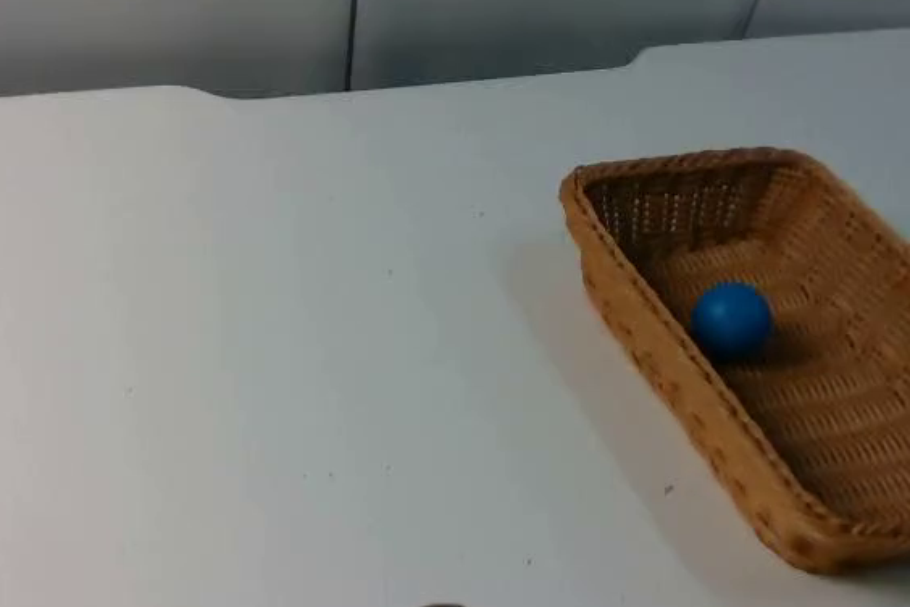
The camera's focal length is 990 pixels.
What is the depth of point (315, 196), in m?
0.68
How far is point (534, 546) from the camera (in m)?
0.49
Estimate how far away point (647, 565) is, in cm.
49.3
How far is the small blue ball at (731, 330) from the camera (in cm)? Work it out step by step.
True size ≈ 4.5 cm
Edge pixels: (731, 283), (731, 360)
Size in the image = 360 - 283 = 77 px
Depth = focal length * true size / size in the image = 990 * 4.5 / 77 = 57.9 cm
